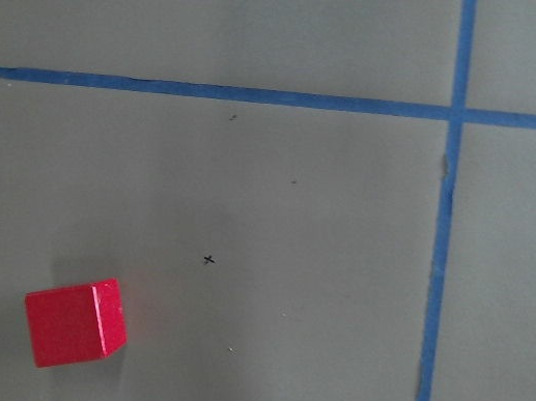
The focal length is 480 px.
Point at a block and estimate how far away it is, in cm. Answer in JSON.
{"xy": [76, 321], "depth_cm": 31.3}
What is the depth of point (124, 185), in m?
0.361
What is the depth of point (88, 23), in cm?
36.0
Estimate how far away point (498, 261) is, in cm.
34.4
